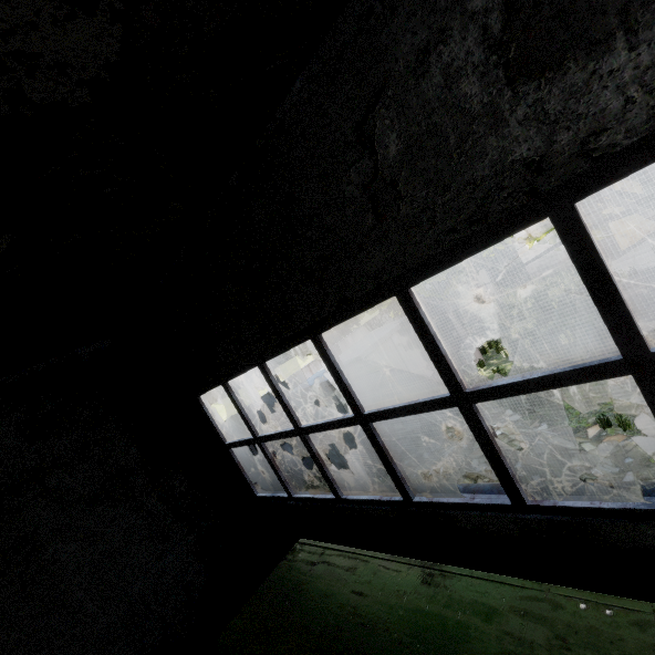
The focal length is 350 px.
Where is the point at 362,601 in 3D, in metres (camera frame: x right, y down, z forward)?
(0.28, 2.19, 2.79)

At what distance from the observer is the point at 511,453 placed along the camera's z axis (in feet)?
23.9

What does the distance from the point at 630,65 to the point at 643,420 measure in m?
8.14

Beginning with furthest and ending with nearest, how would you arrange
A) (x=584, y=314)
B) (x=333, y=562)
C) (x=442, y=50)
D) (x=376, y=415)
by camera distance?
(x=584, y=314), (x=376, y=415), (x=333, y=562), (x=442, y=50)

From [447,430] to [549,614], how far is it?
32.0ft

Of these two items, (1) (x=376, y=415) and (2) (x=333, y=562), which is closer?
(2) (x=333, y=562)

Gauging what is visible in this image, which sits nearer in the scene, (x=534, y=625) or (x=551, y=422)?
(x=534, y=625)

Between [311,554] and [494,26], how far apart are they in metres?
4.59

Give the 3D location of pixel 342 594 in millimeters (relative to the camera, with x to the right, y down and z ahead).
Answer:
(130, 2265, 2967)

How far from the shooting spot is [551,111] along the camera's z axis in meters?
2.02

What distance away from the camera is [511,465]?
3226mm

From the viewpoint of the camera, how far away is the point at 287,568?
3.72 m

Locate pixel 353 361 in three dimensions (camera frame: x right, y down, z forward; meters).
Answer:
(0.84, 1.10, 11.26)

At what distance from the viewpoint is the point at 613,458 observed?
674 cm

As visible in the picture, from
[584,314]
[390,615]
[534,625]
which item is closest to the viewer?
[534,625]

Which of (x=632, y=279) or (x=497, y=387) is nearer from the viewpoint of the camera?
(x=497, y=387)

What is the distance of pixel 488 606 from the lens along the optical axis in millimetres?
2218

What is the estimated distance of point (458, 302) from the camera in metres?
17.1

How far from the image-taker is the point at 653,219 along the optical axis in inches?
236

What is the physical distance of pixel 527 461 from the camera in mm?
7001

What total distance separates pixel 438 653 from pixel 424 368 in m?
11.9

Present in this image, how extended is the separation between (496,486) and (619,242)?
1833cm

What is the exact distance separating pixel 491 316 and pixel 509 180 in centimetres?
1836
